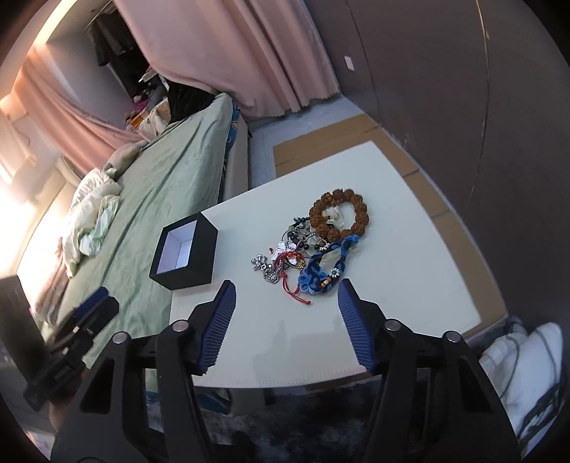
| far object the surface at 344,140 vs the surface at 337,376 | surface at 344,140 |
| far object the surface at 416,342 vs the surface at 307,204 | surface at 307,204 |
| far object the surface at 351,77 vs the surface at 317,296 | surface at 351,77 |
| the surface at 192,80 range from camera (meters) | 1.174 |
